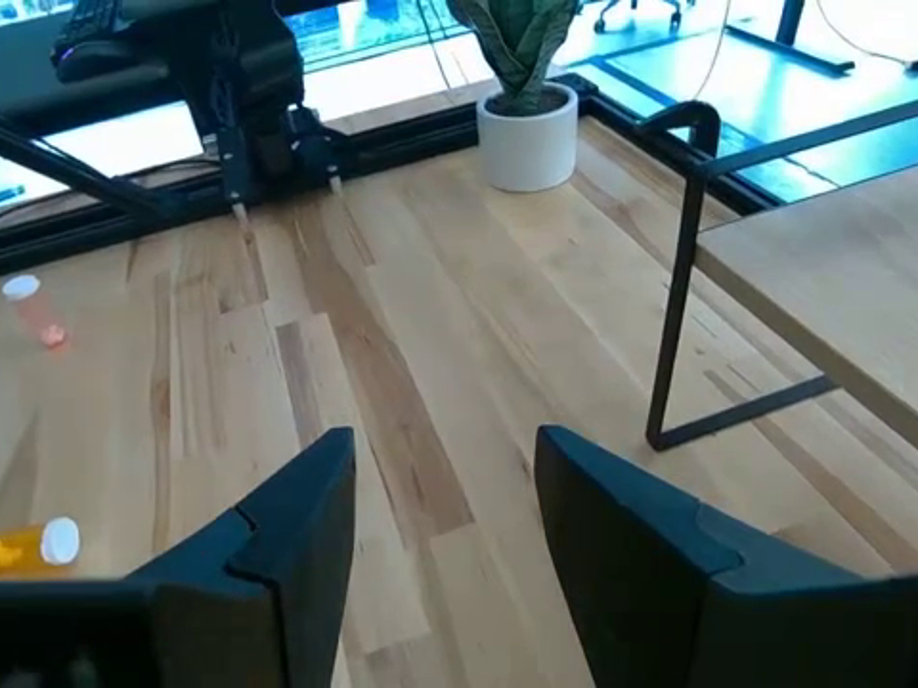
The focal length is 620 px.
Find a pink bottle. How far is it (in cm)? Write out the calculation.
Location: (21, 289)
Opposite edges: (16, 278), (52, 346)
Size in the image = √((52 - 16)² + (346 - 278)²) = 77 px
Real size ≈ 6.3 cm
Distance from the camera = focal length · real size / size in the image = 620 · 6.3 / 77 = 50.7 cm
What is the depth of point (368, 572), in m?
0.337
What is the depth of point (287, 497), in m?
0.077
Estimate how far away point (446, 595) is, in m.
0.322
